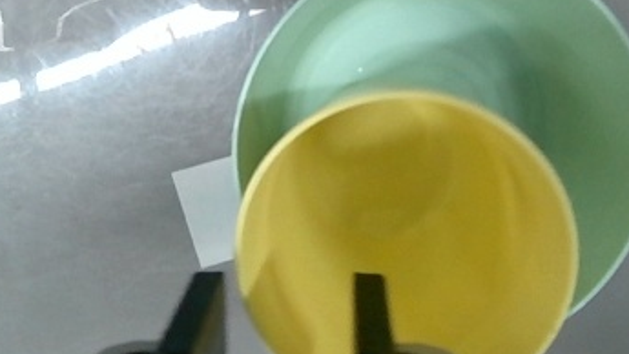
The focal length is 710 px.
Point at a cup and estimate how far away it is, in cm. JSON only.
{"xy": [416, 187], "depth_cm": 23.3}
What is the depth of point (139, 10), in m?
0.236
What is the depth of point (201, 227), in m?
0.245
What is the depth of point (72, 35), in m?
0.236
